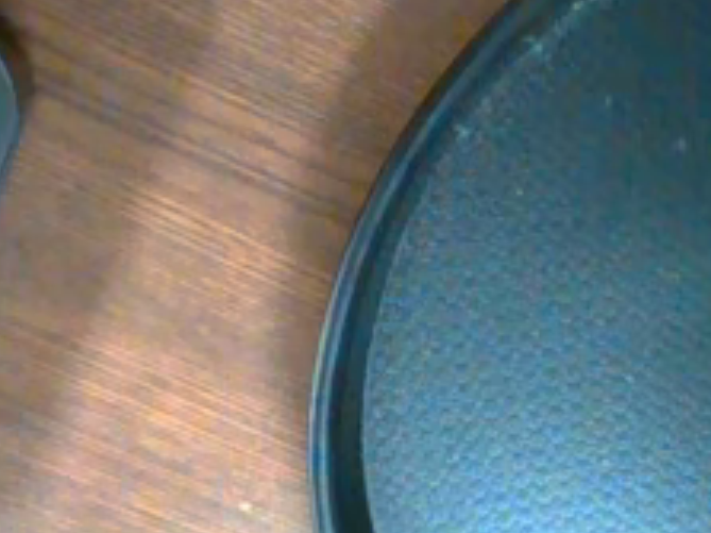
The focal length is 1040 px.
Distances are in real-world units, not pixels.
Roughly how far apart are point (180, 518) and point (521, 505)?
0.108m

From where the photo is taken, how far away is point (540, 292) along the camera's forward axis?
0.312 m

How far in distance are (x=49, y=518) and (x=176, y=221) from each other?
104 mm

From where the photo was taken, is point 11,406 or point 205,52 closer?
point 205,52

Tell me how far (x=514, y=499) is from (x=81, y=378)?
140 mm

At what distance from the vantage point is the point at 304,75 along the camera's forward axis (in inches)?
11.58

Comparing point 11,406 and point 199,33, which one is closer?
point 199,33

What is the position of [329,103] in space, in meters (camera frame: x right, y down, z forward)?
(-0.007, -0.047, 0.297)

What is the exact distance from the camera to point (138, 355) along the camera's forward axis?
31.6 centimetres

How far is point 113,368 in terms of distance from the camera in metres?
0.318

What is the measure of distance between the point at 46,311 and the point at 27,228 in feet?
0.083

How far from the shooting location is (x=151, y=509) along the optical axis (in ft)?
1.086

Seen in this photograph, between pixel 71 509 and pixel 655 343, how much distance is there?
0.188 metres

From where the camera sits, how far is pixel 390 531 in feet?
1.094

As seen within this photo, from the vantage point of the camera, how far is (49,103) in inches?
11.60

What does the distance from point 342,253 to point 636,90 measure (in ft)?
0.322

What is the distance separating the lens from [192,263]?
0.309 m

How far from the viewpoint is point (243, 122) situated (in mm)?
298

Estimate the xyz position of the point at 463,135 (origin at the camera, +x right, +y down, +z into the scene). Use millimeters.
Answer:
(32, -38, 296)

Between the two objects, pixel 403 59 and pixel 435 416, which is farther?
pixel 435 416

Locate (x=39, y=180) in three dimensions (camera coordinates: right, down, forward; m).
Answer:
(-0.089, -0.025, 0.301)
